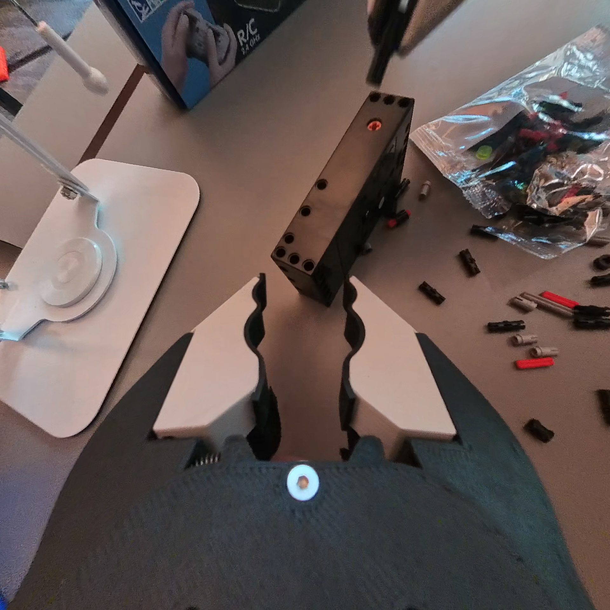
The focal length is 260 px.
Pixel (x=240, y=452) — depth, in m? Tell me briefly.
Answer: Estimated at 0.057 meters.
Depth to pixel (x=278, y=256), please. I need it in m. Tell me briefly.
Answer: About 0.125 meters.
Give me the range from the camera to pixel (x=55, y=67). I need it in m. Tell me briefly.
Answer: About 0.333 meters from the camera.
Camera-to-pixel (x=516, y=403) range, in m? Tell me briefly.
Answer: 0.132 meters, roughly.
